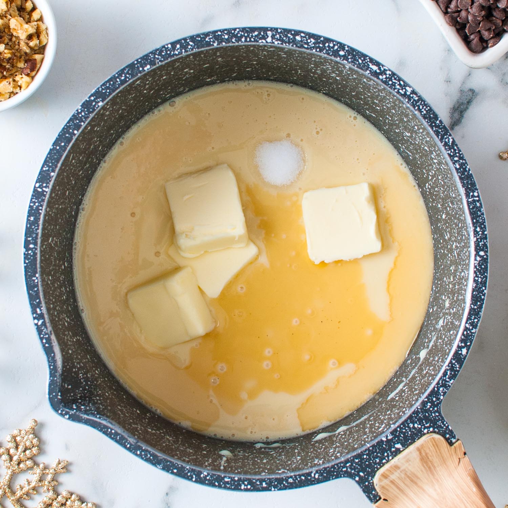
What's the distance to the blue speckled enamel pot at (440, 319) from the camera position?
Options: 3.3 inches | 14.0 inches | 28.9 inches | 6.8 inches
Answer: 14.0 inches
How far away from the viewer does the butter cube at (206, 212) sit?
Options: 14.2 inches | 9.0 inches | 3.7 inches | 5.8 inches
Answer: 14.2 inches
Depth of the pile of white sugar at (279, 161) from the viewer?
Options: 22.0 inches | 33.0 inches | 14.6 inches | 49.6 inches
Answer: 14.6 inches
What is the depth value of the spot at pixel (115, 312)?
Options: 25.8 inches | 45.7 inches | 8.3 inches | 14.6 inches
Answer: 14.6 inches
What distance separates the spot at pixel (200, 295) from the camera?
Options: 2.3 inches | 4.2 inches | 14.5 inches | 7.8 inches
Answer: 14.5 inches
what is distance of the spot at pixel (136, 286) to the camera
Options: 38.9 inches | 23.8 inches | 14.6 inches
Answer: 14.6 inches
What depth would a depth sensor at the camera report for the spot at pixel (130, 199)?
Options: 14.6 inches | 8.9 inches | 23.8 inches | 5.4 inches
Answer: 14.6 inches
